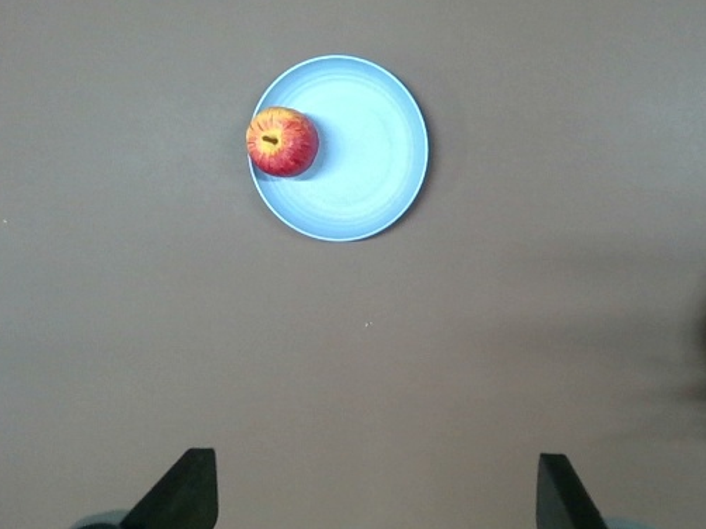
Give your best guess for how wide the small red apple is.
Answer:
Looks like 0.074 m.
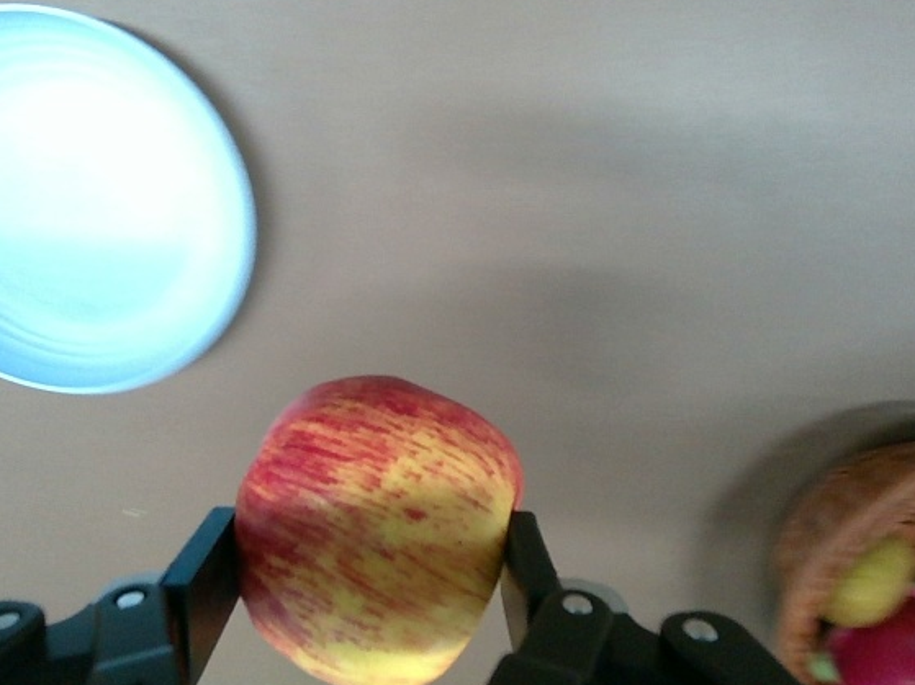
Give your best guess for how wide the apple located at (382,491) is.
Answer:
Looks like 0.060 m.
